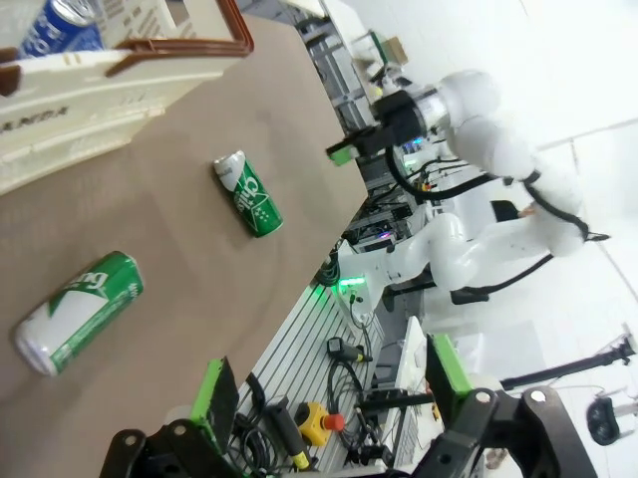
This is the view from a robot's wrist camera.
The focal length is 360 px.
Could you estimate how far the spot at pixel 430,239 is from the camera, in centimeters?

98.7

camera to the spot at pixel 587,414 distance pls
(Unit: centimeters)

87.4

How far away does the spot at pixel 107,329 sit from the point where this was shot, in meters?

0.315

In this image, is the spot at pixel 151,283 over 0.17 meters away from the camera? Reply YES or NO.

YES

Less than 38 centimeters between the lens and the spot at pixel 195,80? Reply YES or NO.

YES

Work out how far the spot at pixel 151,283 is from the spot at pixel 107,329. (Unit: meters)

0.081

